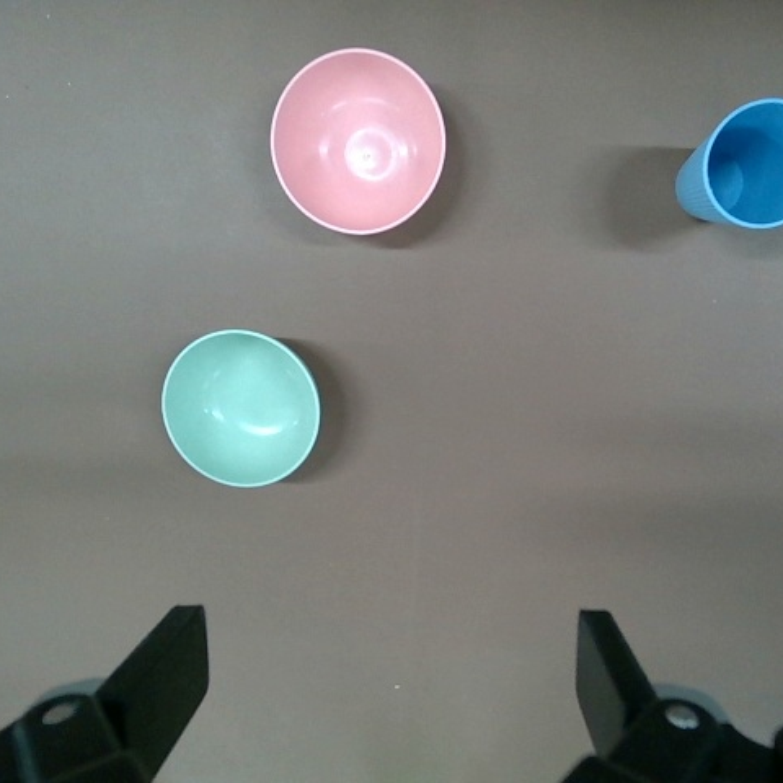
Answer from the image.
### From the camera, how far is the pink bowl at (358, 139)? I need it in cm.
around 52.0 centimeters

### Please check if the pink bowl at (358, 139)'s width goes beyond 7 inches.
nope

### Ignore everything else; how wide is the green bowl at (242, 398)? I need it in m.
around 0.131 meters

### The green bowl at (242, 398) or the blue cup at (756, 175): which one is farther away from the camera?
the green bowl

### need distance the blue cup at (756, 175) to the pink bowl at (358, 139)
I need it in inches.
around 12.6 inches

